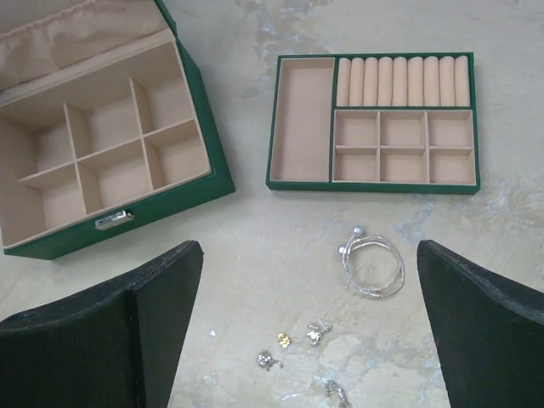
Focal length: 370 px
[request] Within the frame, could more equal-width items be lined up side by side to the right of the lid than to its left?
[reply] Yes
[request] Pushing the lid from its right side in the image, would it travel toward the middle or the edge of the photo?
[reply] The edge
